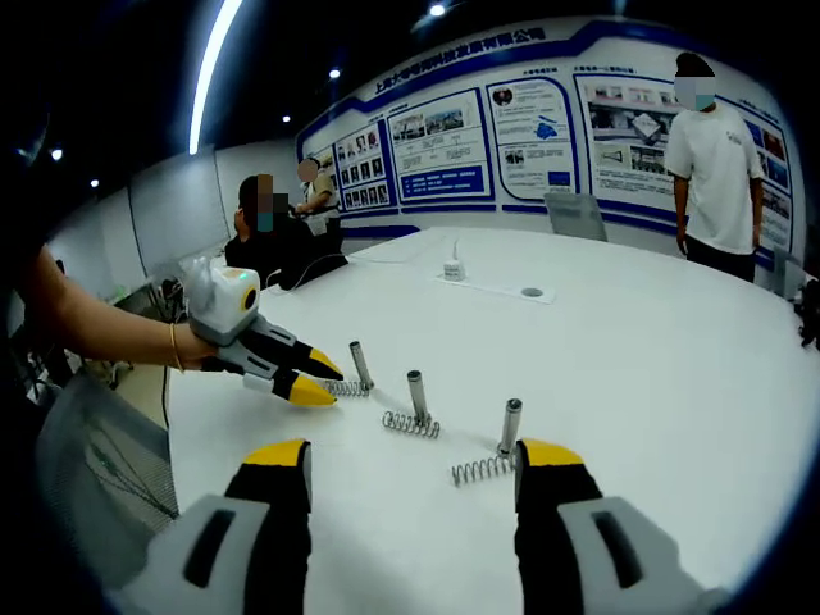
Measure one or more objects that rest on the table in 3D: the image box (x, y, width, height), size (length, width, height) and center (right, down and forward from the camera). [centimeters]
metal cylindrical pin: [497, 398, 26, 58], [1.3, 0.8, 5.7], [7.4, 9.4, 17.7] cm
metal cylindrical pin: [407, 370, 23, 55], [1.2, 1.2, 5.6], [0.8, 8.2, 22.6] cm

